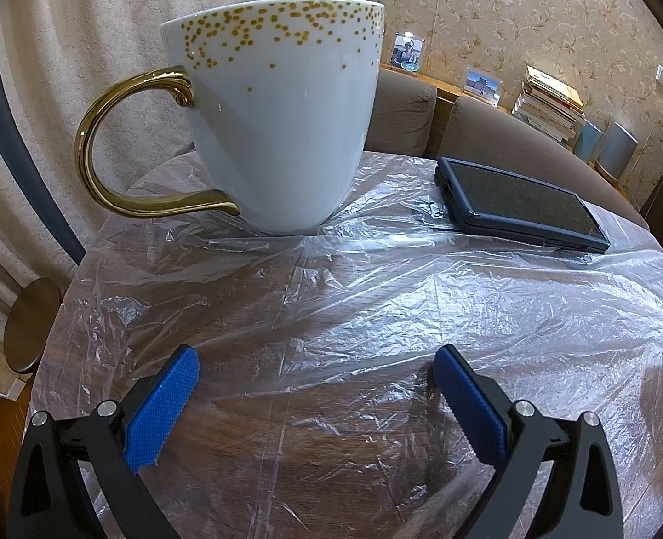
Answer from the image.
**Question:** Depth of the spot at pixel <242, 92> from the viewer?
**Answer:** Roughly 7.1 centimeters.

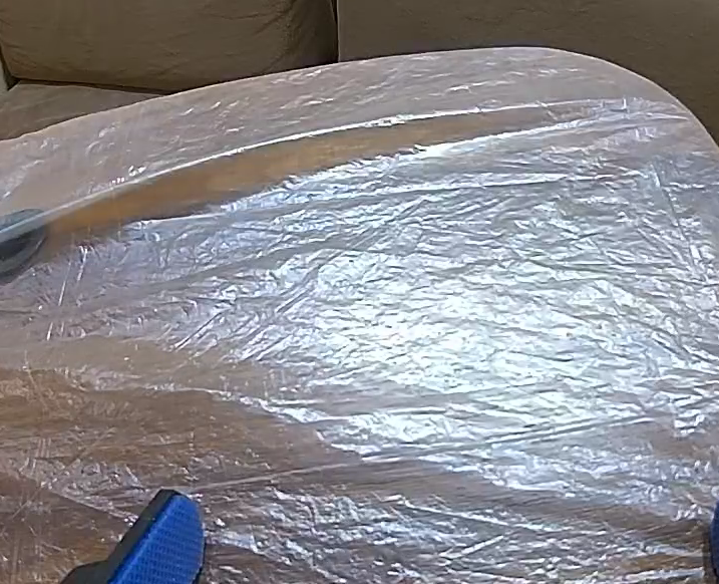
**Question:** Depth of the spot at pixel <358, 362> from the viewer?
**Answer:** Roughly 14.3 centimeters.

